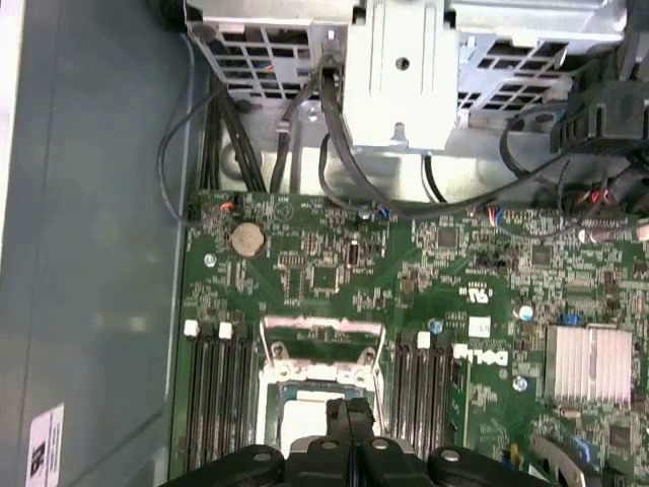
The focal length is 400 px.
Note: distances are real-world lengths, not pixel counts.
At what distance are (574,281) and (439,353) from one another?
0.096m

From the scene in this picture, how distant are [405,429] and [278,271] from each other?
0.123 m

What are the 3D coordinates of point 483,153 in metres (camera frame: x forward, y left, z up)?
(0.263, -0.106, 0.062)

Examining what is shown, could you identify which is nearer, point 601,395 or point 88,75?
point 88,75

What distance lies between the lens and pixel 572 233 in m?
0.246

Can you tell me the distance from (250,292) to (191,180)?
0.268ft

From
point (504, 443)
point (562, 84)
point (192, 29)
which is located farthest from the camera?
point (504, 443)

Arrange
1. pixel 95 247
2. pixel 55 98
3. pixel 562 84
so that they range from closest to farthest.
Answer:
pixel 55 98, pixel 95 247, pixel 562 84

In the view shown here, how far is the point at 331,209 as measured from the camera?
251 mm

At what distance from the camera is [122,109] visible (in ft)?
0.577

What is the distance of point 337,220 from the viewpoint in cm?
25.1

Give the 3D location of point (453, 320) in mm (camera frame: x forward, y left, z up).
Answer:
(246, -80, -44)

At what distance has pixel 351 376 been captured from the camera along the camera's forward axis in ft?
0.790

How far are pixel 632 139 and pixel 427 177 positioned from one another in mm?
105

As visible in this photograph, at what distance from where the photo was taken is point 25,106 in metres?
0.122

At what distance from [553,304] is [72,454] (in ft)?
0.849

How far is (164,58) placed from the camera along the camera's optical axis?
0.213 metres

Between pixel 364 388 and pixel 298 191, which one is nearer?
pixel 364 388

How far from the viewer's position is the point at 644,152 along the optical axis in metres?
0.190

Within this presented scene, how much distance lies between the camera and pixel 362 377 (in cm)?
24.1

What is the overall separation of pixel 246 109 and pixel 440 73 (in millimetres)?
144

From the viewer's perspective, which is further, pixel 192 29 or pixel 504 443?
pixel 504 443

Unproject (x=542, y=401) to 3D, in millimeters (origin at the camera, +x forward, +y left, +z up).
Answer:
(242, -133, -93)
